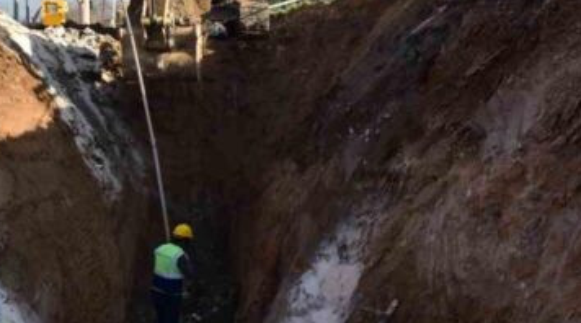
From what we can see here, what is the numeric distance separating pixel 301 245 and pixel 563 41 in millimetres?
4011

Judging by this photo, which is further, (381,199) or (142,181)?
(142,181)

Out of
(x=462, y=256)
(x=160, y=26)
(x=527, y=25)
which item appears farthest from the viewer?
(x=160, y=26)

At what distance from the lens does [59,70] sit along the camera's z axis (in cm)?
1608

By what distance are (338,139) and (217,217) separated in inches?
139

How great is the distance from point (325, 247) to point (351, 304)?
4.99 ft

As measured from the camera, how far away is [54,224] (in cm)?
1304

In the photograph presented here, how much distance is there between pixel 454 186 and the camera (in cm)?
969

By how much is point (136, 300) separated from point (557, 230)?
7.89 meters

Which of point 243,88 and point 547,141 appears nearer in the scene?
point 547,141

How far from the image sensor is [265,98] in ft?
54.6

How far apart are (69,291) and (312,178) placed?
349cm

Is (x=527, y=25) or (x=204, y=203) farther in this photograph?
(x=204, y=203)

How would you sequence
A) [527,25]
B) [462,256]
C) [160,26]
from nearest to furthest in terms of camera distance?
[462,256]
[527,25]
[160,26]

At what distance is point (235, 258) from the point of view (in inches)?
586

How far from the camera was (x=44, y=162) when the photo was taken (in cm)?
1379

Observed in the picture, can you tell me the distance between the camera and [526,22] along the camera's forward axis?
35.4 feet

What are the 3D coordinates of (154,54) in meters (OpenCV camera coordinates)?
(-2.16, -1.70, 15.81)

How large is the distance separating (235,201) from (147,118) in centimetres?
198

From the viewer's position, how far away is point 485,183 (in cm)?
913

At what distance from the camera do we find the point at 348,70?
14.2 m

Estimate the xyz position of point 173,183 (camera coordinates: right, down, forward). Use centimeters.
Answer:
(-191, 36, 1631)

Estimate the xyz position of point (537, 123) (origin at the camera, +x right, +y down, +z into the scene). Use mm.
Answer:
(2185, -342, 9264)
